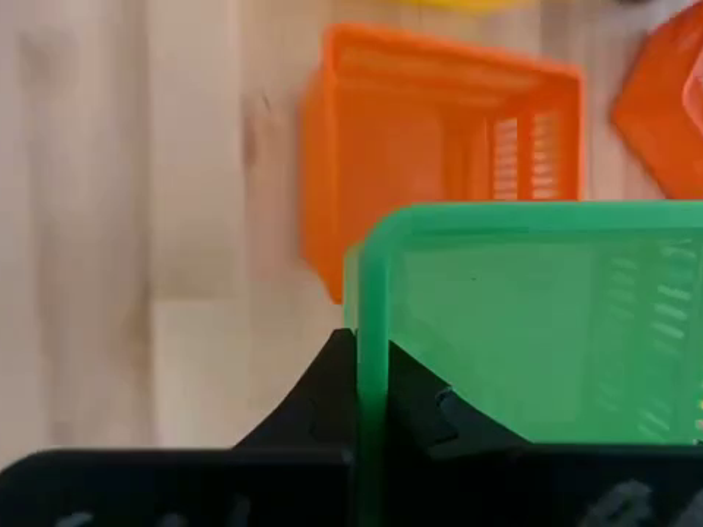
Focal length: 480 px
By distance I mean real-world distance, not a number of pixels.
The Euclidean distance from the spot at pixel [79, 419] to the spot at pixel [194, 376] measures 5.0 centimetres.
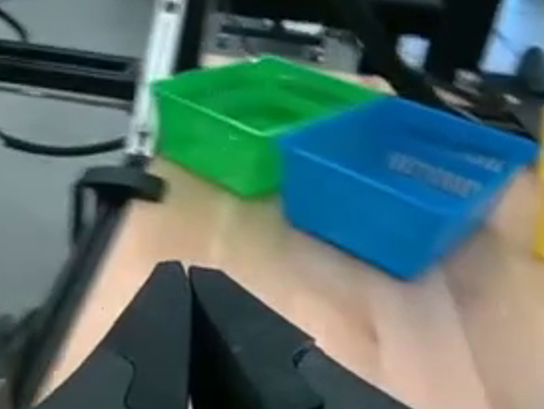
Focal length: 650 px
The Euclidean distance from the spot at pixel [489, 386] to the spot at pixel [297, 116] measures 28.7 centimetres.
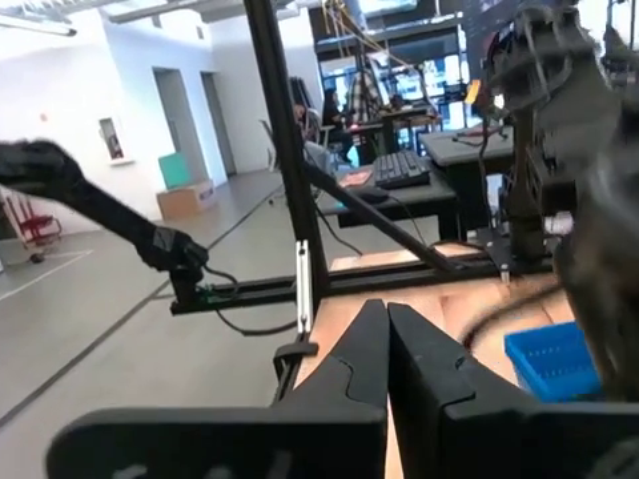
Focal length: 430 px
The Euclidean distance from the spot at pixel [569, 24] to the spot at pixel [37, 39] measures 592.8 centimetres.
